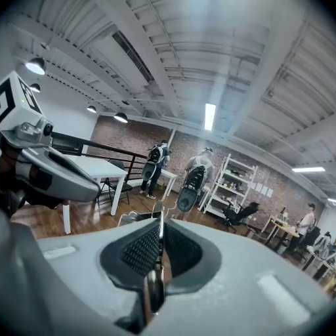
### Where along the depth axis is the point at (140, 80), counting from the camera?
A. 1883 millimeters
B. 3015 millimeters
A.

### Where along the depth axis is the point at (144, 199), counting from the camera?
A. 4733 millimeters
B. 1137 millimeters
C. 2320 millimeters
C.

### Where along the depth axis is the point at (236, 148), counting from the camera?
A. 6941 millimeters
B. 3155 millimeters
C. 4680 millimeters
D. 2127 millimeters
B.

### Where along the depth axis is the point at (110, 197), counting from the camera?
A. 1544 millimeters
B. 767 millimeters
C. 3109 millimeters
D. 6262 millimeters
A.

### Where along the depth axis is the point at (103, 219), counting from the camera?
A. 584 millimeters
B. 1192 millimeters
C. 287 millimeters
B.

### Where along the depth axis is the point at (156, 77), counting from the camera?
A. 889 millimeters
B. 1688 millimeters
B.

